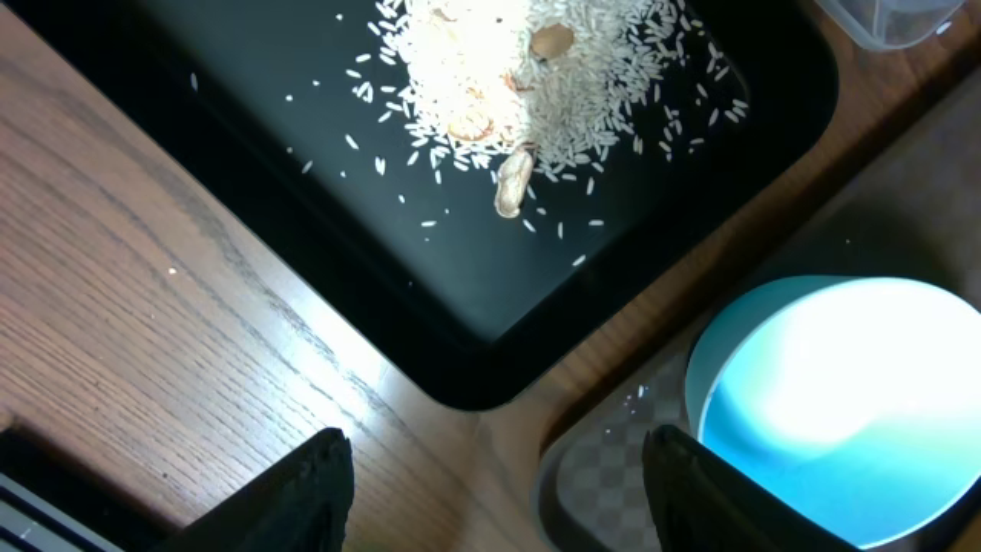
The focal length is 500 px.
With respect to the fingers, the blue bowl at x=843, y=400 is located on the right.
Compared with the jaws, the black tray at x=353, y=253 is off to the left.
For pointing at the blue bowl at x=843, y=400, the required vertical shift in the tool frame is down.
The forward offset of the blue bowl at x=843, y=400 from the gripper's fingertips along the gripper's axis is 11.4 cm.
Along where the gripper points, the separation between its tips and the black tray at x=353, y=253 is 12.8 cm.
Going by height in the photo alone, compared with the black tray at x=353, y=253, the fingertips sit lower.
